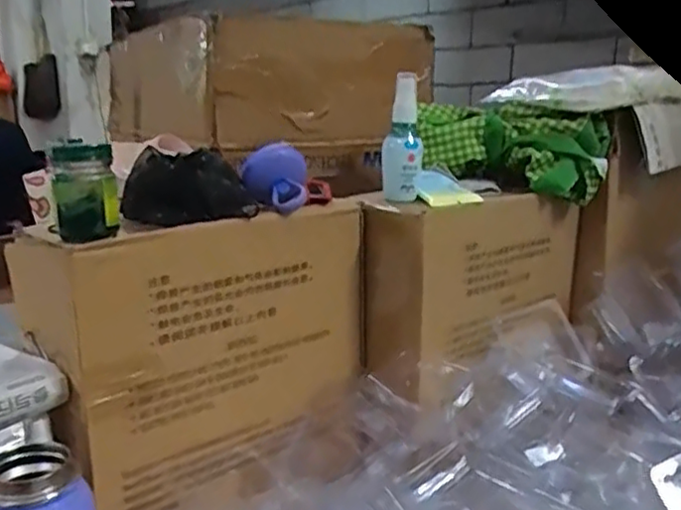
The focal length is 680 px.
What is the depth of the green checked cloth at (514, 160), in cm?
75.3
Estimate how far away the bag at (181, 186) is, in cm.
55.5
